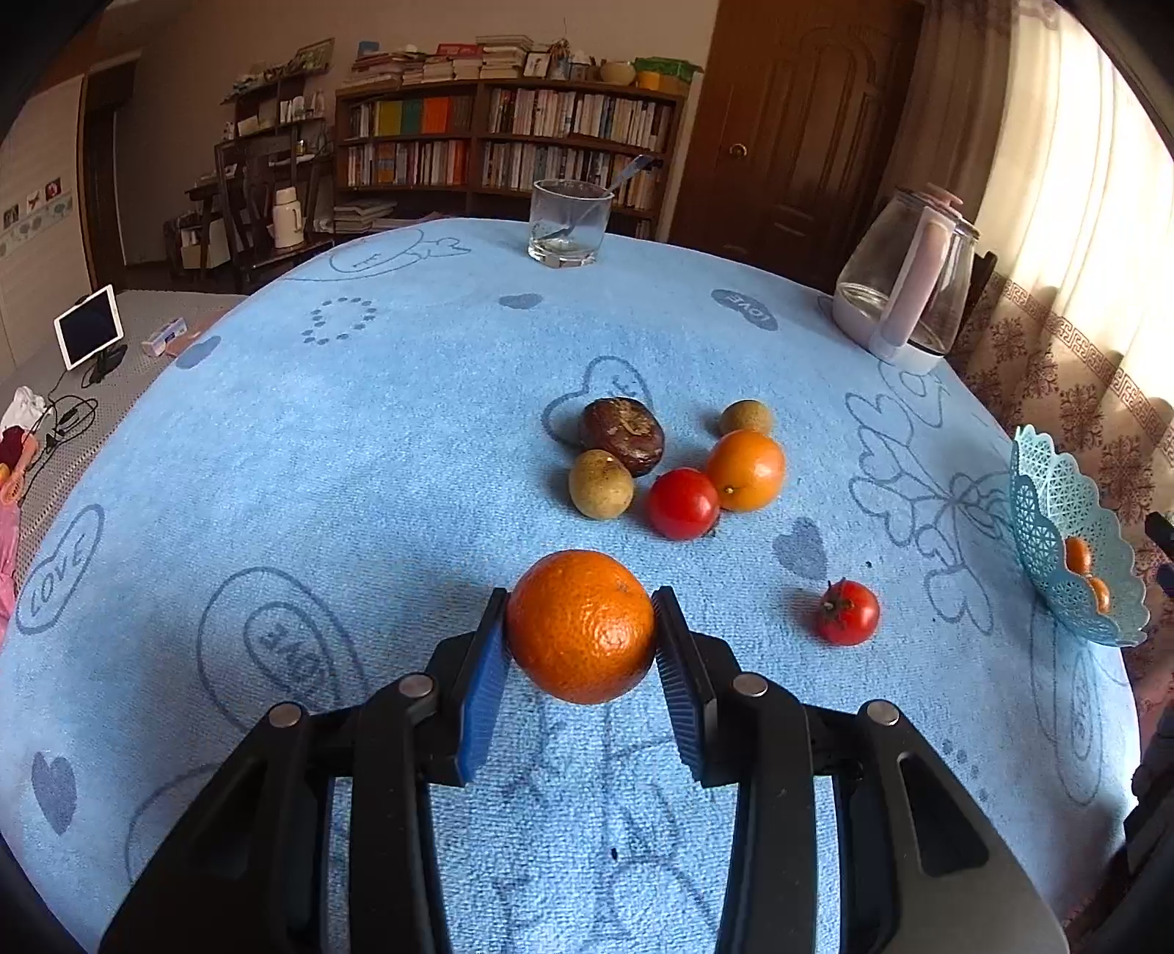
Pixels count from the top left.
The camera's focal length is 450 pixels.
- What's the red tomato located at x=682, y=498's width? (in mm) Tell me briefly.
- It measures about 29 millimeters.
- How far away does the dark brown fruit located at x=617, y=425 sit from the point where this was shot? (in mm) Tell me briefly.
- Approximately 197 millimeters.
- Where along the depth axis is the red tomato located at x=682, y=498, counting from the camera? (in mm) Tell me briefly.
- About 174 millimeters from the camera.
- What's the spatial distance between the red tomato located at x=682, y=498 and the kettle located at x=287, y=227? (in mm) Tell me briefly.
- ~1936 millimeters
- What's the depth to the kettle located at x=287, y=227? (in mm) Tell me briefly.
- It's roughly 1287 millimeters from the lens.
